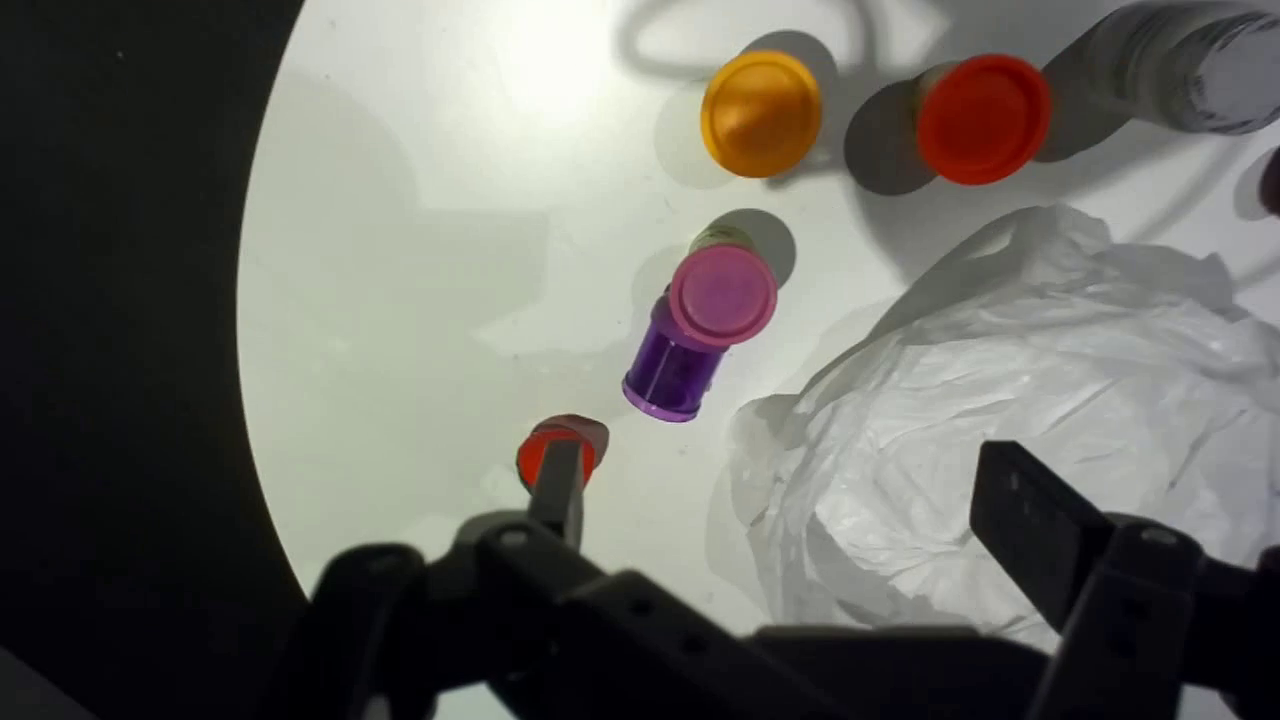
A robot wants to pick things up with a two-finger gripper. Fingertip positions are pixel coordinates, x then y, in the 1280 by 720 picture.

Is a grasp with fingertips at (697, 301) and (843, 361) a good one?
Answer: No

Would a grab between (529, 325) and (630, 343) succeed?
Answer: No

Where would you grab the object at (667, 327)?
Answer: [[636, 295], [746, 349]]

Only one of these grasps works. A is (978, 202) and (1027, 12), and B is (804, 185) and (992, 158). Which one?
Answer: A

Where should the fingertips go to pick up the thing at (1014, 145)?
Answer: [[914, 184], [1022, 30]]

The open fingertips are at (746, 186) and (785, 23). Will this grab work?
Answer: Yes

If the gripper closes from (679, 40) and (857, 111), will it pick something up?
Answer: Yes

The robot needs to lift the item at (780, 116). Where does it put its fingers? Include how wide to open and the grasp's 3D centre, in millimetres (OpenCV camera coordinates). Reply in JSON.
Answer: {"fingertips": [[682, 133], [837, 81]], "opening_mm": 72, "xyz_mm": [52, -117, 333]}

